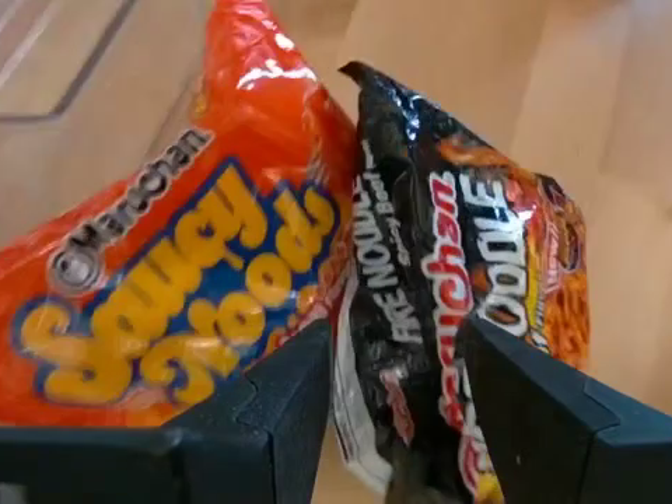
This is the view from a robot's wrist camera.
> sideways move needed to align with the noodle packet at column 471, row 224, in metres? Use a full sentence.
The left-right offset of the noodle packet at column 471, row 224 with respect to the end effector is 0.023 metres to the right.
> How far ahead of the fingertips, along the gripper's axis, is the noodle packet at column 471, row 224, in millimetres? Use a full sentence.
The forward offset of the noodle packet at column 471, row 224 from the gripper's fingertips along the gripper's pointing direction is 29 millimetres.
